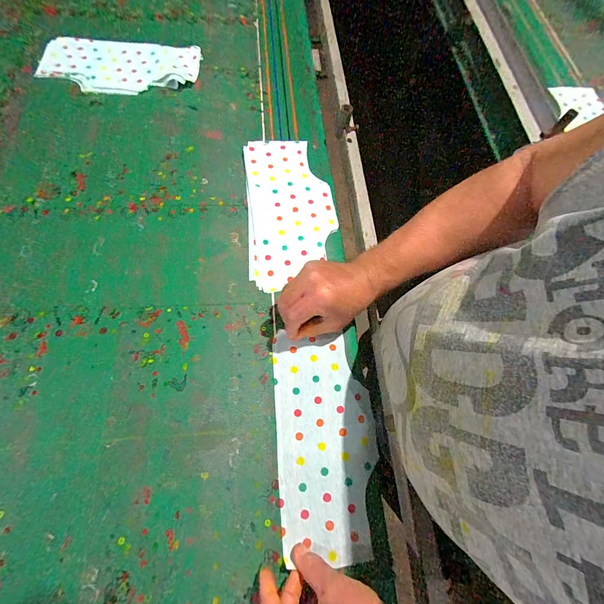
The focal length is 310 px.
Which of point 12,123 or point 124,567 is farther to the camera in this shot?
point 12,123

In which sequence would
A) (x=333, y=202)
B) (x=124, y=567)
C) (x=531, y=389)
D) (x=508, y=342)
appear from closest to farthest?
(x=531, y=389), (x=508, y=342), (x=124, y=567), (x=333, y=202)

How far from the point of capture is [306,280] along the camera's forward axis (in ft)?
1.23

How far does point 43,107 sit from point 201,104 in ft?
0.94

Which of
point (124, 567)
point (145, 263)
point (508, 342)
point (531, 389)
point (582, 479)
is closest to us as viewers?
point (582, 479)

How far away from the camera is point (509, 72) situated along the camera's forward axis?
731 millimetres

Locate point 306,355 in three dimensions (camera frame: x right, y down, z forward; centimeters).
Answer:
(0.7, 7.5, 42.7)

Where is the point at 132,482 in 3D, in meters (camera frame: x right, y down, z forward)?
(-0.201, 0.214, 0.363)

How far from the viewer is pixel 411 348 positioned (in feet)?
1.01

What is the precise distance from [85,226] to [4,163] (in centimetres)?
20.2

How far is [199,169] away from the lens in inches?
21.30

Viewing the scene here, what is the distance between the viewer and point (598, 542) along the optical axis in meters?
0.17

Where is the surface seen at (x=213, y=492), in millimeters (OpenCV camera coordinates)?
(-105, 227, 364)

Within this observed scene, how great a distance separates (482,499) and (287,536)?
0.23m

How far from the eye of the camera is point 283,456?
382 mm

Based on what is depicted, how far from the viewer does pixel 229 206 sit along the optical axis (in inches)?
20.24

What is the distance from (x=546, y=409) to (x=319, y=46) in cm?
84.8

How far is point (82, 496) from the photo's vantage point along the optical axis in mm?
353

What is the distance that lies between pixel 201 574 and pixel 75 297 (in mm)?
388

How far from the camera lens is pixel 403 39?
0.94 metres

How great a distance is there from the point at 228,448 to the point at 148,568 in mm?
143

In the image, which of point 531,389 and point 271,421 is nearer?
point 531,389

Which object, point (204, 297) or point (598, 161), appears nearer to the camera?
point (598, 161)
